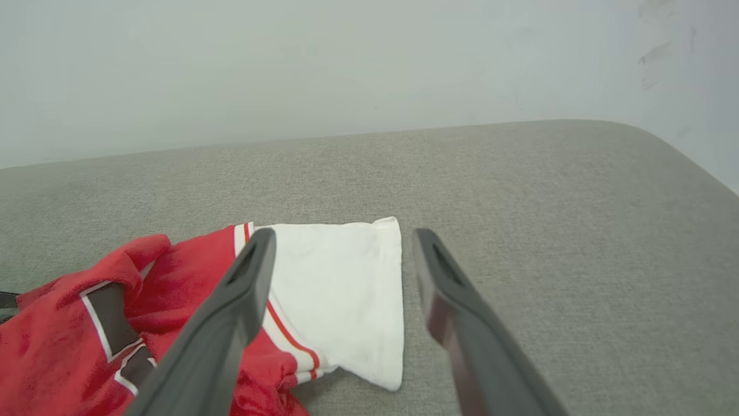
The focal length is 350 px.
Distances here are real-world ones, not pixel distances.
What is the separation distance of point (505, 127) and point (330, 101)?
0.288 metres

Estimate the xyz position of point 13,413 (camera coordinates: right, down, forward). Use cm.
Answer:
(-18.0, 10.4, 14.9)

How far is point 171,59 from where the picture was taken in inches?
21.33

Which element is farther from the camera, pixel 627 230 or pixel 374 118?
pixel 374 118

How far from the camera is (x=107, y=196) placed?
1.190 feet

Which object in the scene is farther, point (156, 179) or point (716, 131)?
point (716, 131)

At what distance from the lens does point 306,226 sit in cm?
29.1

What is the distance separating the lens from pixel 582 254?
10.61 inches

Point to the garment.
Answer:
(26, 379)

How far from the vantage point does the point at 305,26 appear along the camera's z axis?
0.524 metres

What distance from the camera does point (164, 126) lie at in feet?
2.005

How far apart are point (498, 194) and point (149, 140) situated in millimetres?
624

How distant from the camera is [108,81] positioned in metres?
0.559

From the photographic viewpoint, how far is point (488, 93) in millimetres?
596

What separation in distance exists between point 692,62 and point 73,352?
845mm

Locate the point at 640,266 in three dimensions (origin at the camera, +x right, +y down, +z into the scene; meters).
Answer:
(0.194, 0.042, 0.260)

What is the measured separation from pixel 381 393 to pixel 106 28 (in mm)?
653

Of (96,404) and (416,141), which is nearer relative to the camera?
(96,404)
